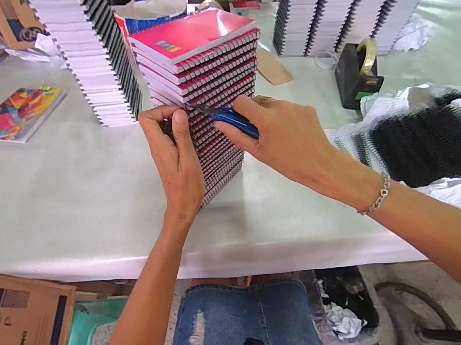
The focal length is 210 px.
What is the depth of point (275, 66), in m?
0.725
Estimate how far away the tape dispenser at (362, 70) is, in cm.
60.2
